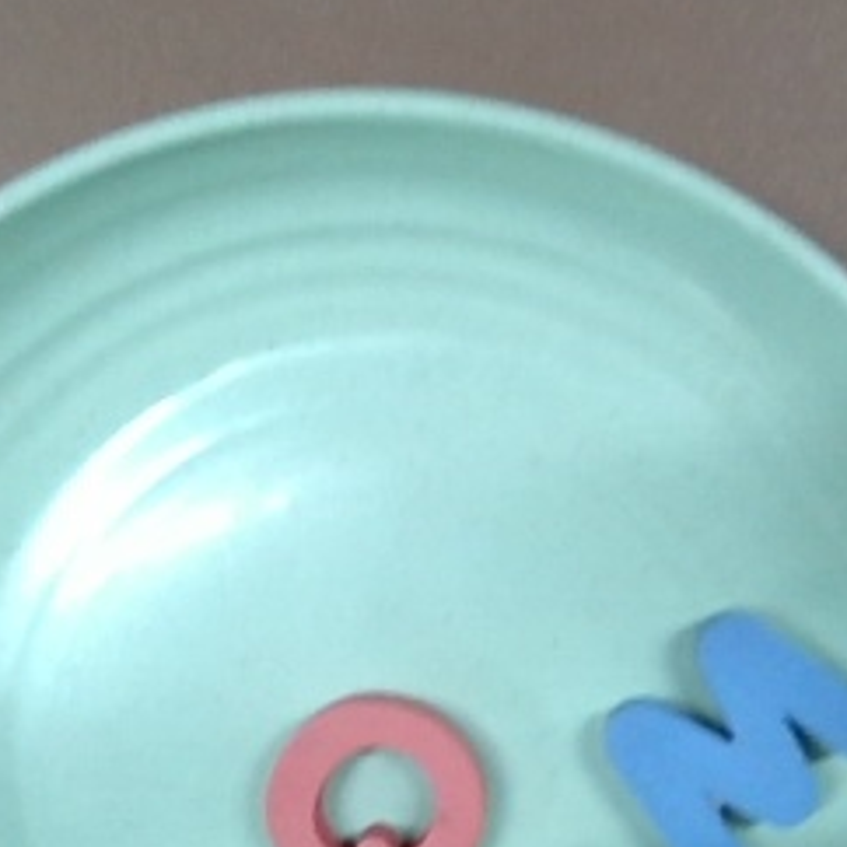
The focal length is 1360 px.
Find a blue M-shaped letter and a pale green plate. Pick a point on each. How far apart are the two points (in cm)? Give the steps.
Blue M-shaped letter: at (701, 775), depth ~ 20.4 cm
Pale green plate: at (295, 400), depth ~ 20.6 cm
Difference in the image plane ~ 8.3 cm
Depth difference = 20.6 - 20.4 = 0.2 cm
Distance = sqrt(difference in the image plane**2 + depth difference**2) = sqrt(8.3**2 + 0.2**2) = 8.3 cm
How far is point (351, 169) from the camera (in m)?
0.19
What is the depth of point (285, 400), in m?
0.21
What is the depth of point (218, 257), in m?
0.20
